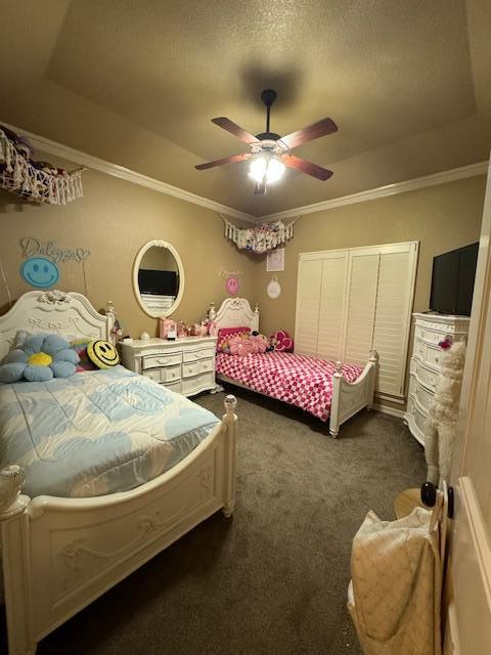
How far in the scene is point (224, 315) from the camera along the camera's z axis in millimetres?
4105

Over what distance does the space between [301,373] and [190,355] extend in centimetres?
132

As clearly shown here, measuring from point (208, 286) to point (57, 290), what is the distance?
6.10 ft

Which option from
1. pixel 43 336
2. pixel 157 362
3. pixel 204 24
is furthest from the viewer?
pixel 157 362

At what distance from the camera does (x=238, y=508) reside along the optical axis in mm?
1730

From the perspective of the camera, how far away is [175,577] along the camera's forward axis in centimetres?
129

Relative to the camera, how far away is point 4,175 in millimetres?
2068

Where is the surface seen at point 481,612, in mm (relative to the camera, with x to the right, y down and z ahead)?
(345, 416, 396)

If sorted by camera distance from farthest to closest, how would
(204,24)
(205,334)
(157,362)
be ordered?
1. (205,334)
2. (157,362)
3. (204,24)

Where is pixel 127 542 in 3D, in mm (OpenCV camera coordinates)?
(-522, 950, 1194)

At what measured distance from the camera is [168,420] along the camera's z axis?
1.50m

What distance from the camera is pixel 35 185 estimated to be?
2215mm

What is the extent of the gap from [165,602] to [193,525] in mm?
320

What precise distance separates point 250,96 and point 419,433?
3.08 m

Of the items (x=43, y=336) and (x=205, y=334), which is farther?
(x=205, y=334)

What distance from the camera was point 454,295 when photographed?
228cm

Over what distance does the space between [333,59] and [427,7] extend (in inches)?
19.0

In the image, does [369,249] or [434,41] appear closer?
[434,41]

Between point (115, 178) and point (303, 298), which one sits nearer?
point (115, 178)

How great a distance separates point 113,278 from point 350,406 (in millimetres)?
2936

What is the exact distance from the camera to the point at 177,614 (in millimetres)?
1146

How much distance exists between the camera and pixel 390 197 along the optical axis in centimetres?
315

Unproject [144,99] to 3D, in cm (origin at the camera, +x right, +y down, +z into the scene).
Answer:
(-76, -172, 204)
